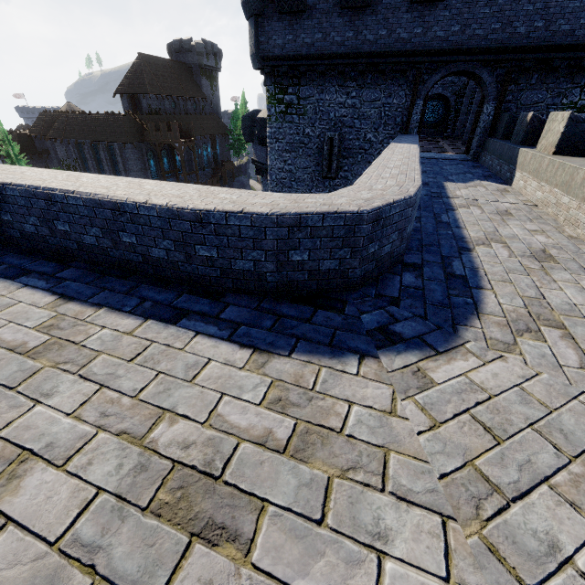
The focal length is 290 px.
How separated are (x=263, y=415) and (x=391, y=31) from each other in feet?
57.0

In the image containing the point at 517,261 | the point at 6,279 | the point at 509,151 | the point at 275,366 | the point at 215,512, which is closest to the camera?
the point at 215,512

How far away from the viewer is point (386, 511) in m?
1.63

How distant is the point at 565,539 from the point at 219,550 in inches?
71.1

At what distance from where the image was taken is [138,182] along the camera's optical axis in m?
4.07

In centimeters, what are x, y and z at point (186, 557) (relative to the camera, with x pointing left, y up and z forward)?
(54, -133, 147)

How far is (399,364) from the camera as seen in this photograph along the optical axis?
8.50 feet

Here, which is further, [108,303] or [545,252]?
[545,252]

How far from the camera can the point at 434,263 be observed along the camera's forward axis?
4.36 metres

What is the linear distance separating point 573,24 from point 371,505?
18.3 m

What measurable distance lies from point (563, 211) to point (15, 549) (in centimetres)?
902

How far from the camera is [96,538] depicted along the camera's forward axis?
1.50 metres

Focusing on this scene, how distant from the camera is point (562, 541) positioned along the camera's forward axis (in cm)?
153

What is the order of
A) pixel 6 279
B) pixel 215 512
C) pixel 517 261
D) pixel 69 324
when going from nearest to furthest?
pixel 215 512, pixel 69 324, pixel 6 279, pixel 517 261

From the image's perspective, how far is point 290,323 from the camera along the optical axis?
3070mm

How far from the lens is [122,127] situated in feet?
133

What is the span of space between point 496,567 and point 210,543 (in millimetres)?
1434

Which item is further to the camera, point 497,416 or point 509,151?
point 509,151

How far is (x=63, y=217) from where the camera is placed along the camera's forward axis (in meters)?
3.85

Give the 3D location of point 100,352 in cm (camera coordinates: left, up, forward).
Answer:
(177, -55, 269)

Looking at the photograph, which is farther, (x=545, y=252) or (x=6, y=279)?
(x=545, y=252)

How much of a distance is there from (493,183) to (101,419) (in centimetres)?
1201

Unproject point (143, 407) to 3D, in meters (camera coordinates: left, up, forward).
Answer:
(1.12, -0.86, 2.20)
